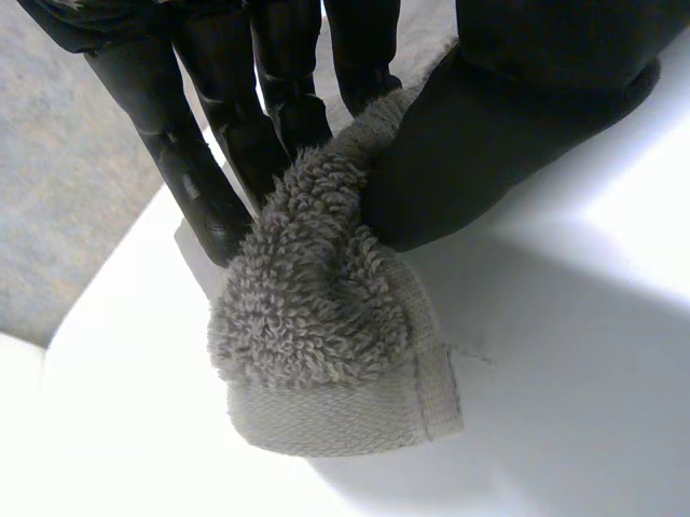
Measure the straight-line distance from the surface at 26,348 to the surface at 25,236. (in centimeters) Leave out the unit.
15.1
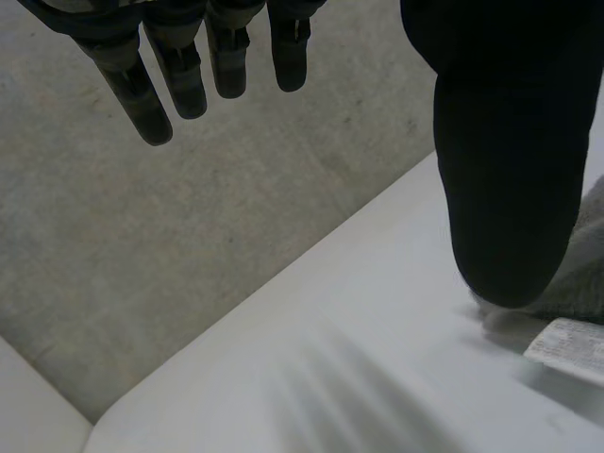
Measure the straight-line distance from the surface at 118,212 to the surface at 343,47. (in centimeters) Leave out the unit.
49.6
